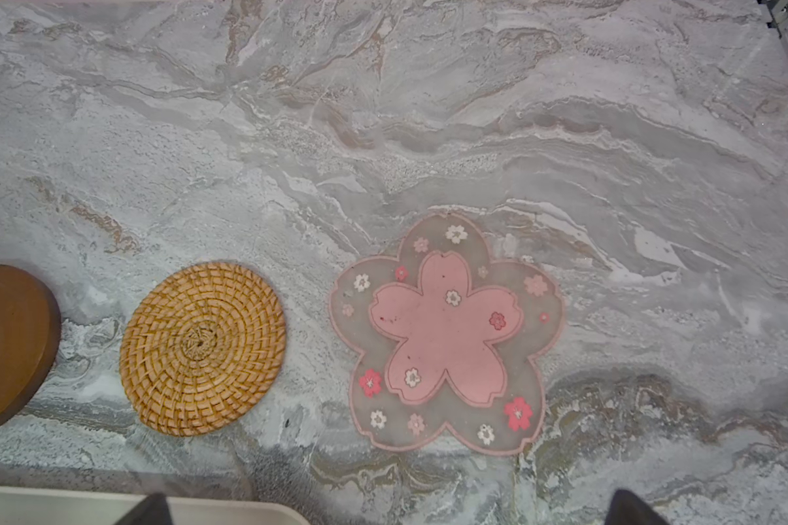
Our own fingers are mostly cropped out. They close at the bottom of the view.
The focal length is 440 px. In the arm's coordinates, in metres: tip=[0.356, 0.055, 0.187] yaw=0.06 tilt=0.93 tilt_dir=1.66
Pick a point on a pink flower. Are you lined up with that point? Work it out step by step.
Pink flower: at (448, 335)
Where the gripper would land if it went straight down: (394, 506)
Error right in the picture: about 0.037 m
Error up in the picture: about 0.093 m
Picture right, in the arm's axes = (cos(yaw), sin(yaw)) = (cos(0.06), sin(0.06)) = (0.998, 0.060)
Picture up, in the arm's axes = (-sin(yaw), cos(yaw)) = (-0.060, 0.998)
Move = error right * picture right + error up * picture up = 0.037 * (0.998, 0.060) + 0.093 * (-0.060, 0.998) = (0.031, 0.095) m
New position = tip + move = (0.356, 0.055) + (0.031, 0.095) = (0.387, 0.150) m
Length of the move = sqrt(0.031^2 + 0.095^2) = 0.100 m
Lined up (within 0.02 m)? 0.100 >= 0.02, so no
